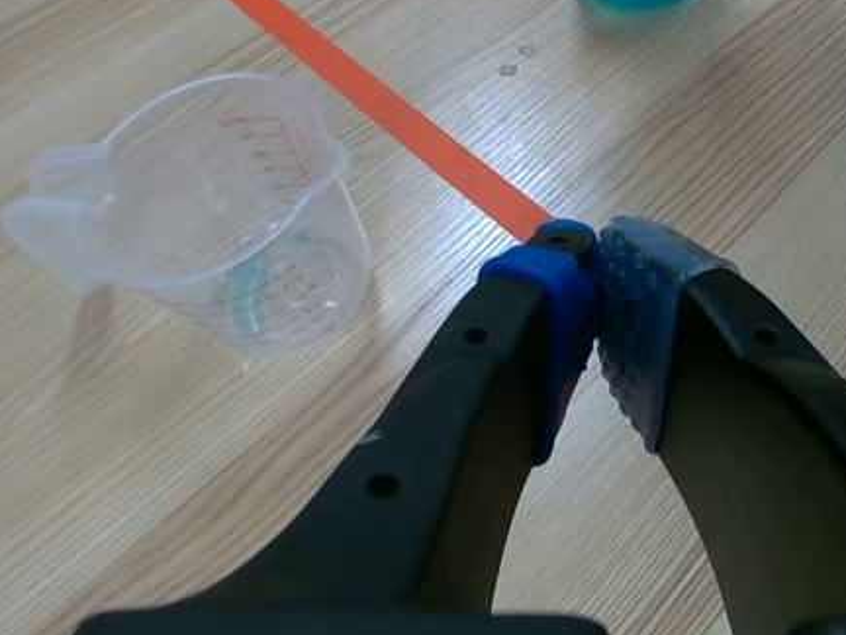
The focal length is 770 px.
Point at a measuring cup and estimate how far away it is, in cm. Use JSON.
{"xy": [210, 206], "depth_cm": 33.2}
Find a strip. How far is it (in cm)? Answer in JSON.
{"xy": [420, 136], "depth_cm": 38.9}
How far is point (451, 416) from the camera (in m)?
0.066
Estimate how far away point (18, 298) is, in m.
0.346
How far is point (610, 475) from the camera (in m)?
0.292
